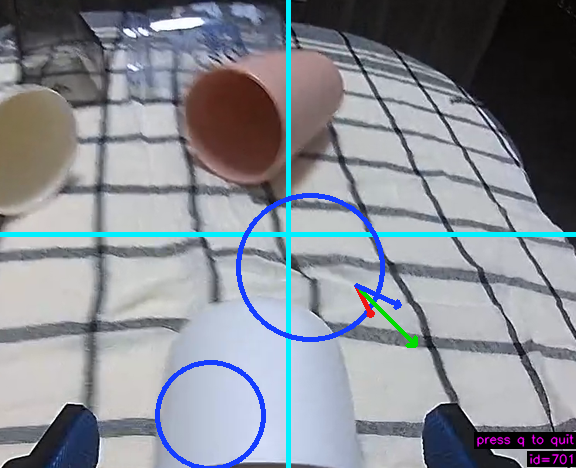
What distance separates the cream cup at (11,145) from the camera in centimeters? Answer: Approximately 22.3 cm.
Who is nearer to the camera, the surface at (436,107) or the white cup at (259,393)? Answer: The white cup at (259,393).
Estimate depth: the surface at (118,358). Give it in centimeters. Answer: Approximately 19.4 cm.
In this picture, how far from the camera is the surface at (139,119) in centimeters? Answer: Approximately 33.1 cm.
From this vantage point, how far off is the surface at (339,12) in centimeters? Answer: Approximately 89.8 cm.
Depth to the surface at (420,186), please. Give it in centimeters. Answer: Approximately 33.3 cm.
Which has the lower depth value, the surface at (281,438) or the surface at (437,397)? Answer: The surface at (281,438).
